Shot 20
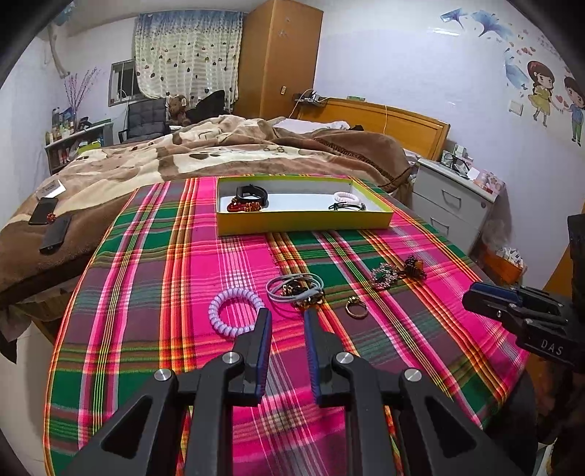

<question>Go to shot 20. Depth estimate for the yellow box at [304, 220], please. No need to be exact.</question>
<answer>Estimated at 12 inches.</answer>
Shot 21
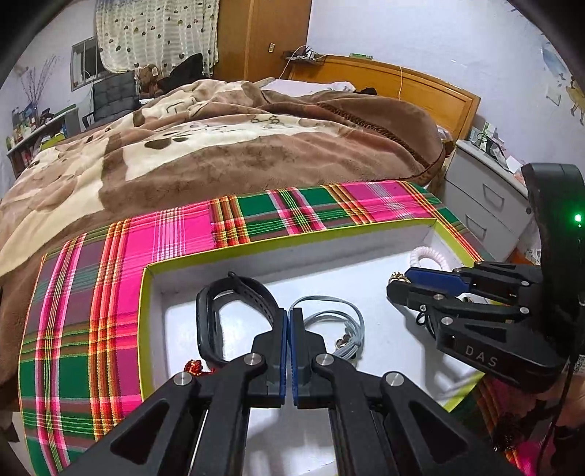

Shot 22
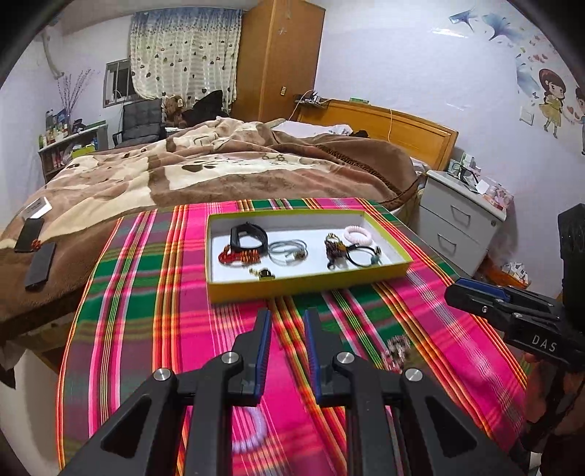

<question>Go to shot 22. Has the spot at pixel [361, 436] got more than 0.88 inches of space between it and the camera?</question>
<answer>yes</answer>
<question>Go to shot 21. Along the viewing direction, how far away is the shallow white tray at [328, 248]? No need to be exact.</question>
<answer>Somewhere near 7 inches.</answer>
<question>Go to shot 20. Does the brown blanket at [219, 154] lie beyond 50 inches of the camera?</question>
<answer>no</answer>
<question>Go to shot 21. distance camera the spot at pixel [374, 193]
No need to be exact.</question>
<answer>The camera is 12 inches from the spot at pixel [374, 193].</answer>
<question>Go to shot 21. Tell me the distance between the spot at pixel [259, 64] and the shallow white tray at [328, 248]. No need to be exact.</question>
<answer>Around 74 inches.</answer>
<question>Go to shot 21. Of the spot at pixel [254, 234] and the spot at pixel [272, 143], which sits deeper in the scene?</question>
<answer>Probably the spot at pixel [272, 143].</answer>
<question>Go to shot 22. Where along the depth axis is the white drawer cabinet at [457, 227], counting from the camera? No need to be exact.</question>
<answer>Maybe 30 inches.</answer>
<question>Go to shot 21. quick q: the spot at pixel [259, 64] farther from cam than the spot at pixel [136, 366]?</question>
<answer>yes</answer>
